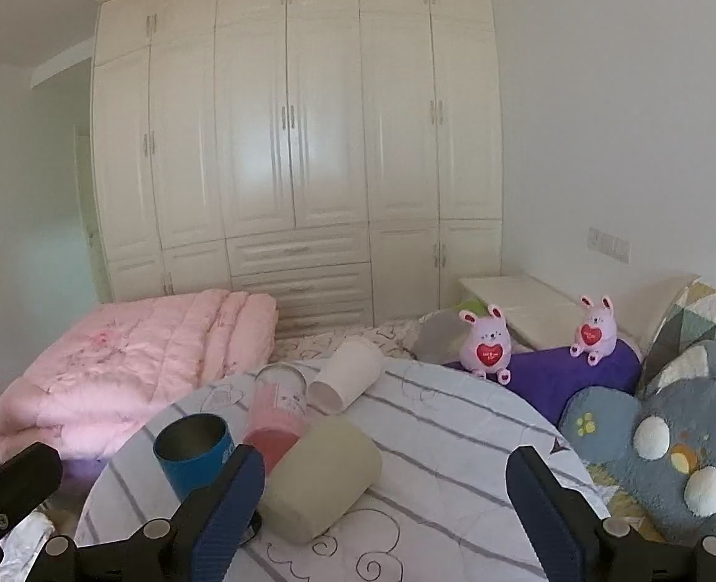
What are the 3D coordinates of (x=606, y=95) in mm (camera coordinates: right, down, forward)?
(874, -765, 1059)

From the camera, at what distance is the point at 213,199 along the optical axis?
6.269 feet

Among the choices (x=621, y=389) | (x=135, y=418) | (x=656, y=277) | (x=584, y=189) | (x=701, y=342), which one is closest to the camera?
(x=701, y=342)

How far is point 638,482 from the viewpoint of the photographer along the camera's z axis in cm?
52.7

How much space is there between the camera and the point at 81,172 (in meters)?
2.695

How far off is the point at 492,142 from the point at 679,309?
5.031 ft

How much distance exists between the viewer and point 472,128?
1.923 meters

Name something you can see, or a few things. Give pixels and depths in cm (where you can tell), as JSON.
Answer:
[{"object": "beige cup", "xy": [321, 480], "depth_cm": 26.9}, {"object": "grey plush", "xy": [708, 454]}]

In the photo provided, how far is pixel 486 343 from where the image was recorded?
0.734 metres

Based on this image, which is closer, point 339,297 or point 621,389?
point 621,389

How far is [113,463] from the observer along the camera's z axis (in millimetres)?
359

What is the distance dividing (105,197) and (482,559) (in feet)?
7.668

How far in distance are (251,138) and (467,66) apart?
121.8cm

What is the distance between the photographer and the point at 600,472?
0.635m

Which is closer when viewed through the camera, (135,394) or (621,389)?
(621,389)

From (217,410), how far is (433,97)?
1.936 metres

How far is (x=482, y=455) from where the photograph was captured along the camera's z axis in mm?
348

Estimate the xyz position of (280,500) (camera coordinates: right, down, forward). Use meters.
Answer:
(-0.060, 0.152, 0.250)
